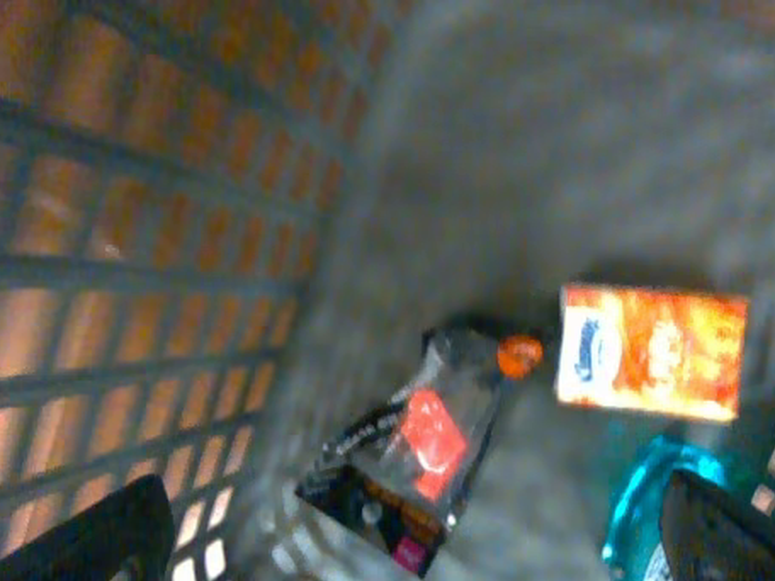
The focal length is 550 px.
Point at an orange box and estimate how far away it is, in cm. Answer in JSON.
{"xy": [655, 347], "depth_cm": 23.3}
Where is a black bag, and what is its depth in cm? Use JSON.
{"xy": [410, 445], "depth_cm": 26.0}
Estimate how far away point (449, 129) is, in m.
0.276
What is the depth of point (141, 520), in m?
0.086
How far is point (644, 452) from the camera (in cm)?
26.1
